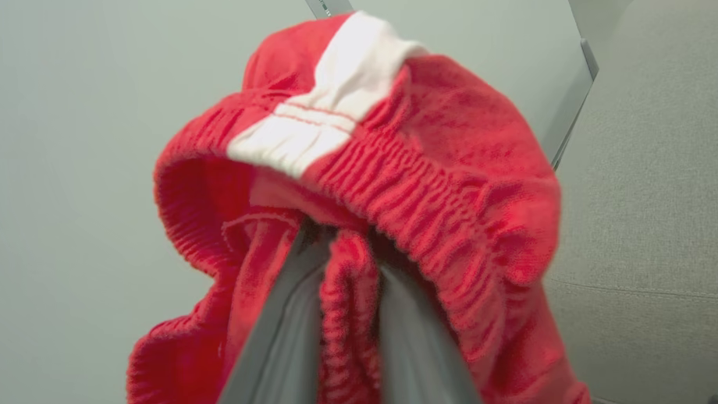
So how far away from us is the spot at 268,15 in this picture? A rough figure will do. 0.54 m
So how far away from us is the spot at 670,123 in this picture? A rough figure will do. 0.60 m
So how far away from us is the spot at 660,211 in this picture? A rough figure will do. 0.49 m
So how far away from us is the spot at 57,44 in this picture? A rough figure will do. 0.37 m
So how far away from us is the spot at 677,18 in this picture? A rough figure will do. 0.84 m
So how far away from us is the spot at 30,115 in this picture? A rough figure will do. 0.35 m
